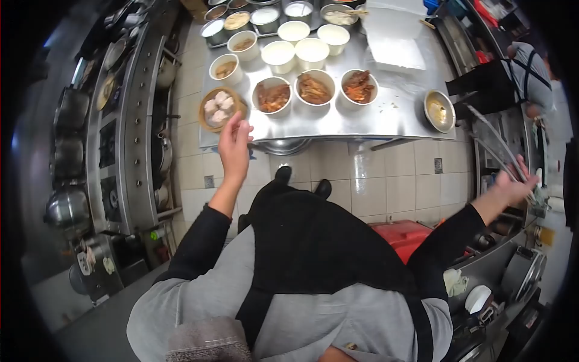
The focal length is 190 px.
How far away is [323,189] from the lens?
1382mm

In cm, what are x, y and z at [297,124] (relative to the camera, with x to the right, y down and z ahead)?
(0.6, -17.8, 53.0)

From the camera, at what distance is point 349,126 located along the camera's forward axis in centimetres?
52.8

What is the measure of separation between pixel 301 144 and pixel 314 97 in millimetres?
660

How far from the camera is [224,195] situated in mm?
363

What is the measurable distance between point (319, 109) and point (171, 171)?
1623 mm

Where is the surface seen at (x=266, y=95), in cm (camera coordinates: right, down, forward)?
(-8.2, -25.0, 47.7)

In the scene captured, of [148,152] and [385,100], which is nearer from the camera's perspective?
[385,100]

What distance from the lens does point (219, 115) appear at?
471 millimetres

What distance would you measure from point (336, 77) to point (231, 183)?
0.450 meters

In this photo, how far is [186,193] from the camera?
61.69 inches

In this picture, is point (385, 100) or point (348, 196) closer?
point (385, 100)

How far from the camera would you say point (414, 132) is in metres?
0.511

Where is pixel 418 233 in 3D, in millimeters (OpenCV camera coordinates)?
(786, 317, 970)

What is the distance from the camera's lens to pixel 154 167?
116.8 centimetres

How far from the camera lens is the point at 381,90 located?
49.7cm

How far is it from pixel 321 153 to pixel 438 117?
917 mm

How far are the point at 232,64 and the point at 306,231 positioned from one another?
0.571m

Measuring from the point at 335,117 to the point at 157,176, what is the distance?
1.443 m

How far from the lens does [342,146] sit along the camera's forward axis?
136.1 centimetres
